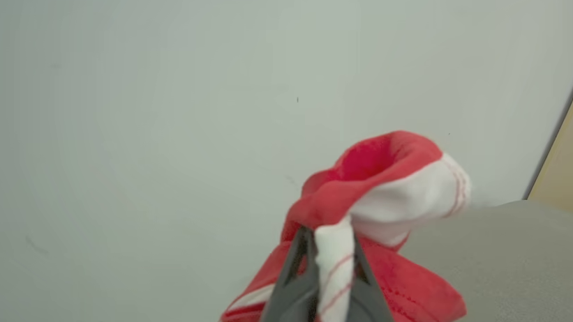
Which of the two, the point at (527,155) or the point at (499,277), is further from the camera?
the point at (527,155)

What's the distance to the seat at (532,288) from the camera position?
around 59.3 centimetres

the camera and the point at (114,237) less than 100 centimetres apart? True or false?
true

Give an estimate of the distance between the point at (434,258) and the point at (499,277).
around 13.0 centimetres

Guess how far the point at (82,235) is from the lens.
around 51.4 centimetres

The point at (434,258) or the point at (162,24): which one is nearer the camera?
the point at (162,24)

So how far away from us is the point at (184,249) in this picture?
around 61.4 centimetres

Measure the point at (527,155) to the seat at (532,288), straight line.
around 93.8 centimetres

